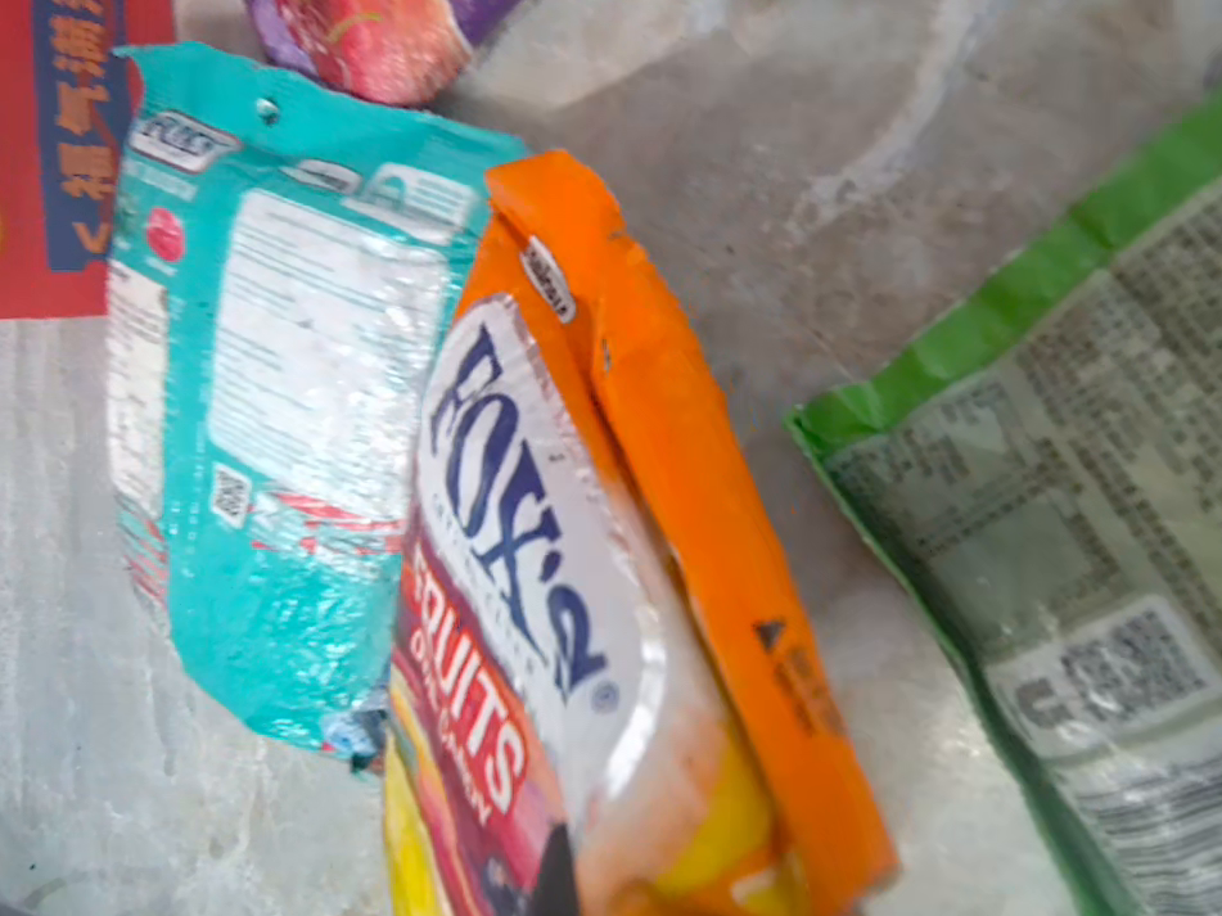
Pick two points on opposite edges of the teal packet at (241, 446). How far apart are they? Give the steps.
True size ≈ 14.2 cm
Opposite edges: (187, 670), (328, 90)
Size in the image = √((328 − 187)² + (670 − 90)²) = 597 px
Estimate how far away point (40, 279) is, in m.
0.225
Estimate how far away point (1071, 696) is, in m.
0.123
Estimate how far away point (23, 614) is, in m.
0.358
